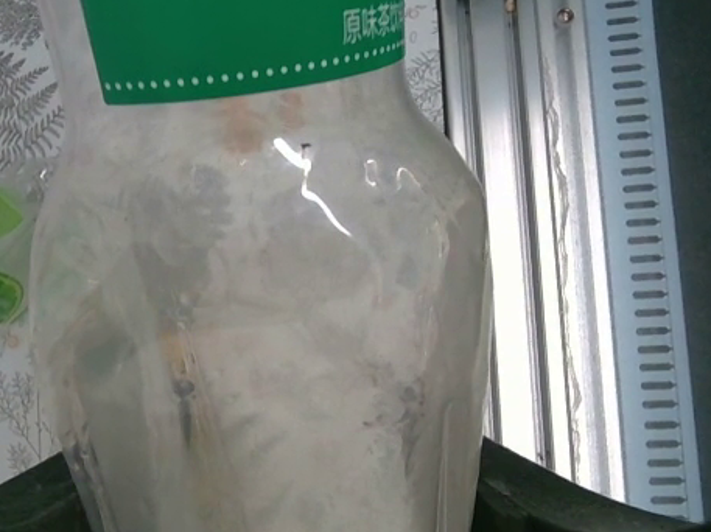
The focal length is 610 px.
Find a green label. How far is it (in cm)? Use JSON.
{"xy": [190, 24], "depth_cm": 5.4}
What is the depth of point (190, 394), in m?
0.065
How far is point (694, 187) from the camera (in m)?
0.369
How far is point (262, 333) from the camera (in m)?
0.063
